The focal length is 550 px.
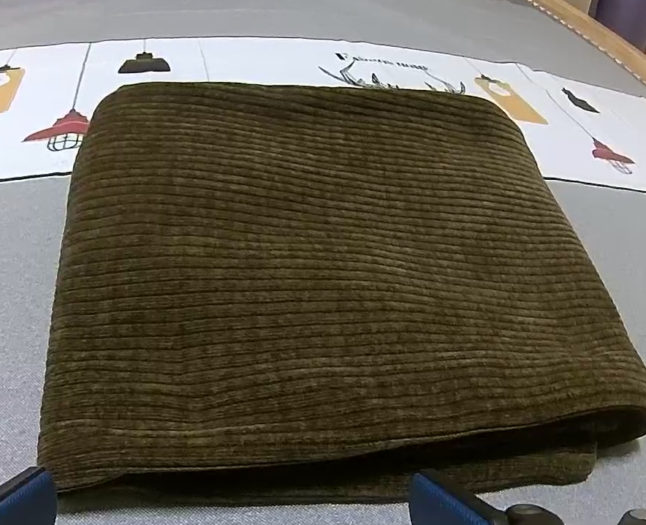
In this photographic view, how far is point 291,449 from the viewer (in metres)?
0.211

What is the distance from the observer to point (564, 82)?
80.1cm

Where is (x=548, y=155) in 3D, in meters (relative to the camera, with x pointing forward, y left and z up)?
(0.565, -0.253, 0.125)

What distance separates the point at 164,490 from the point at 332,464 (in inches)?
3.06

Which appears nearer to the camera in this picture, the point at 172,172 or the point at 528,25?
the point at 172,172

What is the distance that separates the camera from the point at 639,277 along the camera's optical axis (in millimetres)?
430

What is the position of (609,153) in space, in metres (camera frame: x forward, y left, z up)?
(0.622, -0.371, 0.149)

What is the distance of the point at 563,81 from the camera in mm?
801

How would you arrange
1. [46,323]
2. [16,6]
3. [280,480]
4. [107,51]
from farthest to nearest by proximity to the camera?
[16,6], [107,51], [46,323], [280,480]

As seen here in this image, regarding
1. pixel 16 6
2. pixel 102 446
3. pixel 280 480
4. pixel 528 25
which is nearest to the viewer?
pixel 102 446

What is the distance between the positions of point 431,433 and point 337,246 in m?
0.108

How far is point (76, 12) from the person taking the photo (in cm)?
69.3

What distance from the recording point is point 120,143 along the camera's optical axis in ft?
0.958

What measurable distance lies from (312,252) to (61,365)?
13.5 centimetres

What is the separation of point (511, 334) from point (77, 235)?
0.755 feet

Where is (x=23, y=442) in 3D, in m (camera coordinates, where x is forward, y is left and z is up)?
(0.221, 0.142, -0.083)

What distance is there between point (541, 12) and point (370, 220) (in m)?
1.248

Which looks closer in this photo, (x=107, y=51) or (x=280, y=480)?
(x=280, y=480)

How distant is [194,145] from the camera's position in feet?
0.995

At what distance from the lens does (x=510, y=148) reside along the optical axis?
1.278ft

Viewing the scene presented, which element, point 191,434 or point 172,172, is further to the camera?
point 172,172

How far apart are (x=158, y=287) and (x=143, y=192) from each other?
0.059 meters

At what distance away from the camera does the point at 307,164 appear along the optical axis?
12.72 inches
